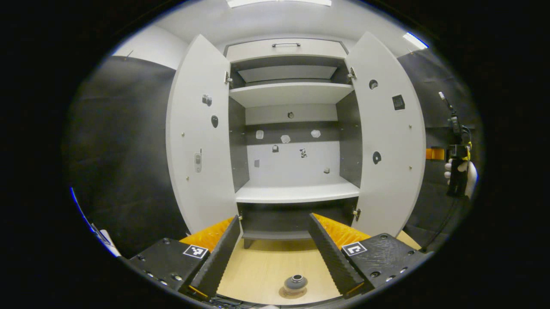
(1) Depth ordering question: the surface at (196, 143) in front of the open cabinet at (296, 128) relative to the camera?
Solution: yes
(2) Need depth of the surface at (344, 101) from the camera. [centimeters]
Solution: Depth: 51.8 centimeters.
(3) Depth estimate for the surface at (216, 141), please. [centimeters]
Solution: About 35.0 centimeters from the camera.
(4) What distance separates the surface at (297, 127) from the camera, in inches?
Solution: About 26.3 inches from the camera.
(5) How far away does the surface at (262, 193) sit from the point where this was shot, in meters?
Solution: Looks like 0.507 meters.
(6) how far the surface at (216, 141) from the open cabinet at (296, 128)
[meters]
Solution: Around 0.433 meters.
